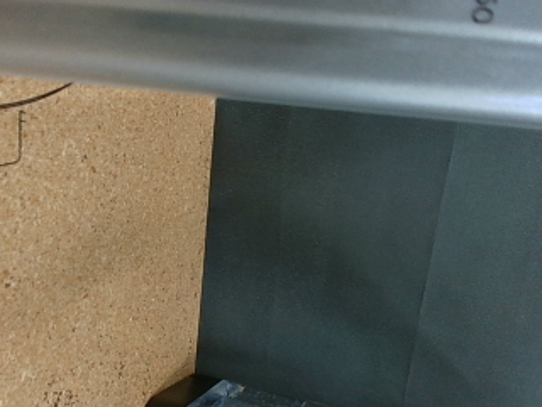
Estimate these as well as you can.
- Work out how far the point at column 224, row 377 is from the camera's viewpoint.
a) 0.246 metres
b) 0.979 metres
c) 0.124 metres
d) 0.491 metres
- d) 0.491 metres
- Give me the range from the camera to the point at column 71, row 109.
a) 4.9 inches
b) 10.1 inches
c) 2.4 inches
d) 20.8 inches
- b) 10.1 inches
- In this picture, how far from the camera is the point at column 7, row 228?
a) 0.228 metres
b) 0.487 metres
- a) 0.228 metres
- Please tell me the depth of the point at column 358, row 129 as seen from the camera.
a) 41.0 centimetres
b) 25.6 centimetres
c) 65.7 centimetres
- a) 41.0 centimetres
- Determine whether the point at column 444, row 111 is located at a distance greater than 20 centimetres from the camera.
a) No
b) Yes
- a) No
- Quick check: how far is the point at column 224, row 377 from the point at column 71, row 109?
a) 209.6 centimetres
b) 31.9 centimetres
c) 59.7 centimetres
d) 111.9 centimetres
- b) 31.9 centimetres
